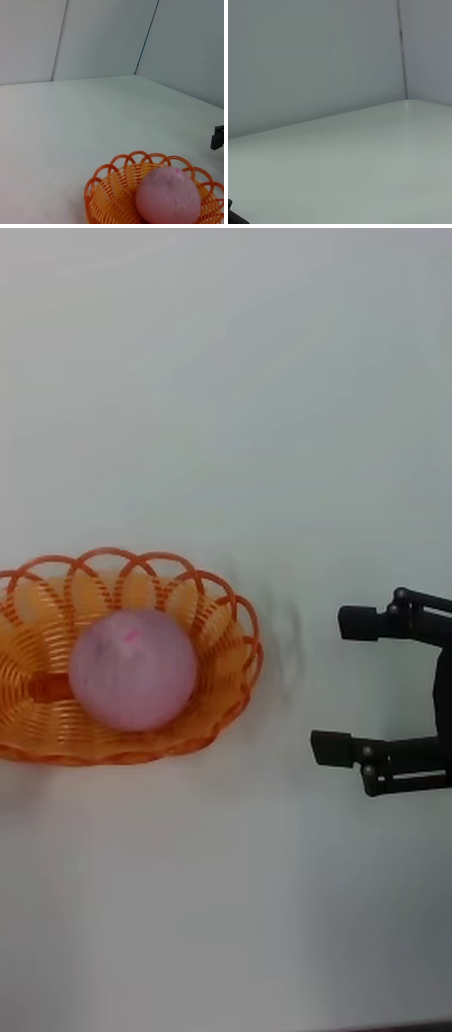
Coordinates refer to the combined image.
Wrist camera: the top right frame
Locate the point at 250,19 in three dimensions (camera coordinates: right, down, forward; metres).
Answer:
(-0.115, -0.119, 0.843)

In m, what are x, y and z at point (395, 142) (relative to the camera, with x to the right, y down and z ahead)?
(0.061, 0.034, 0.737)

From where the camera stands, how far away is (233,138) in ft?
2.74

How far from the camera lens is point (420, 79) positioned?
920 mm

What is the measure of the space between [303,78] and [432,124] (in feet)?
0.63

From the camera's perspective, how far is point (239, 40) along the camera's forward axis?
33.07 inches

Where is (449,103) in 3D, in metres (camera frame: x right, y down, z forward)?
(0.138, -0.011, 0.865)

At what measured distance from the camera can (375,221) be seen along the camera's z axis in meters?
0.53

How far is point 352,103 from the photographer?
3.033 ft

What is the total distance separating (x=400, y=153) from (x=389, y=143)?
0.04m

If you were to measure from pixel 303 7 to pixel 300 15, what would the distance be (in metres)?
0.01

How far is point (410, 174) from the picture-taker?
2.048 ft

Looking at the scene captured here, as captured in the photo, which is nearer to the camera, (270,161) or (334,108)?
(270,161)

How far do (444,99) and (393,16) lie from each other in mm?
143

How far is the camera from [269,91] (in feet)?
2.85

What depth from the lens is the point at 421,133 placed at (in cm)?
76.0

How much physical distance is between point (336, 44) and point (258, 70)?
116 millimetres

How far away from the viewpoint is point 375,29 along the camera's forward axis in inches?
36.35

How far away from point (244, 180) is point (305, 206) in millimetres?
112

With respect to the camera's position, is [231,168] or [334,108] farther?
[334,108]
